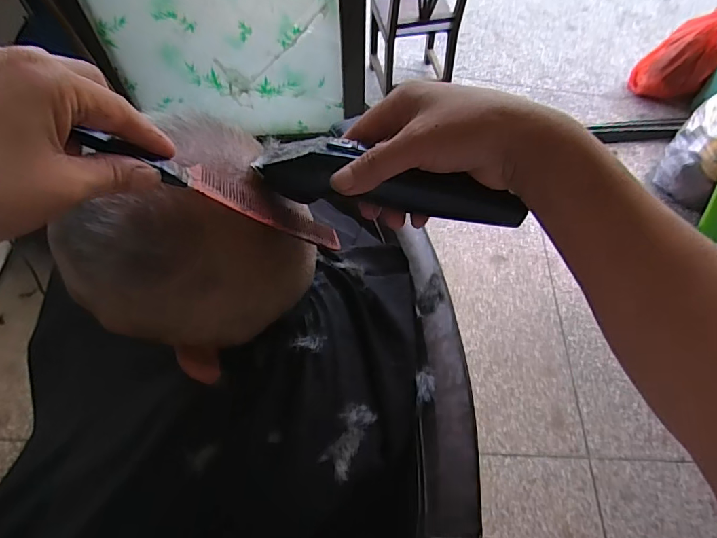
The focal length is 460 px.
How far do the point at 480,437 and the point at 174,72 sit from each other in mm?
1453

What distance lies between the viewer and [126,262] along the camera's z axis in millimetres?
270

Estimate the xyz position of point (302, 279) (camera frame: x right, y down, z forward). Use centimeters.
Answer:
(-4.0, 0.8, 33.5)

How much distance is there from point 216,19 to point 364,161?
1.34 meters

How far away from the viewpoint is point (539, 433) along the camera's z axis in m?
1.30

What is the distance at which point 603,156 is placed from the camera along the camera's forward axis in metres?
0.23

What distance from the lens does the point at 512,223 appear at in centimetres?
29.6

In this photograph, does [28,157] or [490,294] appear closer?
[28,157]

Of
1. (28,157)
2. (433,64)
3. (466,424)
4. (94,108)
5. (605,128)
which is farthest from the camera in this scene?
(433,64)

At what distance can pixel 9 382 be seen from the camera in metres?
1.34

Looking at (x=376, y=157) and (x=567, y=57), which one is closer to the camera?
(x=376, y=157)

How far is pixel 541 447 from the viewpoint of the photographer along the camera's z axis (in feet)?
4.20

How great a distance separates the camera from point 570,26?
2253 mm

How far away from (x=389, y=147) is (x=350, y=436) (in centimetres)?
29.0

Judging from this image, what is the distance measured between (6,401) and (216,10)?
1.26 m

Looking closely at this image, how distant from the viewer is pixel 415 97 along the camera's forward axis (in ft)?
0.88

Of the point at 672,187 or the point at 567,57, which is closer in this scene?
the point at 672,187

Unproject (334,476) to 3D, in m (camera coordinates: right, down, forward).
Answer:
(-0.022, 0.192, 0.429)

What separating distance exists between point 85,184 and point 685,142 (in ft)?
6.26

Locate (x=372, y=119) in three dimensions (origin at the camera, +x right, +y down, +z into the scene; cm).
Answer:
(0.9, -9.5, 29.5)

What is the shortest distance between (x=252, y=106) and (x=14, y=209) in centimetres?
156.8

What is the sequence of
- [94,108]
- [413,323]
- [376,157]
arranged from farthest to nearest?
[413,323] > [376,157] > [94,108]

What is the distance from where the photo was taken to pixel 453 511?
1.466ft
